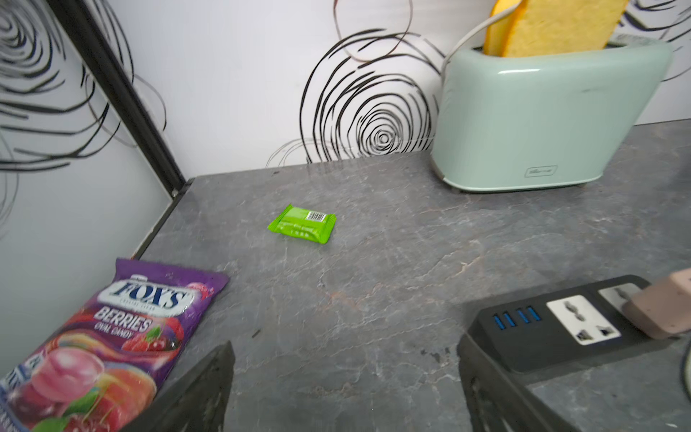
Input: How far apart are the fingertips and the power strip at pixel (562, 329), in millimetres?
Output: 197 millimetres
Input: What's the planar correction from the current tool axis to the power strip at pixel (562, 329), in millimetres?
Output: 171 millimetres right, then 69 millimetres down
